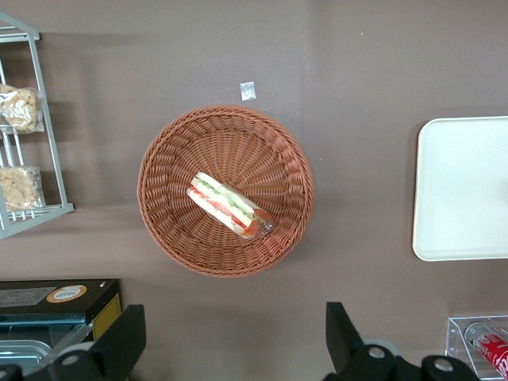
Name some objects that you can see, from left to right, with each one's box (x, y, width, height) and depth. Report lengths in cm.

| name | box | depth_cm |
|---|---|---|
| gray wire rack | [0, 13, 74, 226] | 50.4 |
| packaged food bag | [0, 166, 45, 46] | 47.2 |
| packaged food bag | [0, 84, 44, 50] | 49.4 |
| black box | [0, 279, 121, 95] | 48.1 |
| brown wicker basket | [137, 106, 177, 172] | 54.2 |
| wrapped sandwich | [187, 172, 85, 66] | 46.2 |
| small white paper tag | [240, 82, 16, 19] | 53.8 |
| white tray | [413, 117, 95, 144] | 57.0 |
| clear plastic container | [445, 314, 63, 67] | 61.3 |
| red soda bottle | [464, 322, 44, 57] | 57.5 |

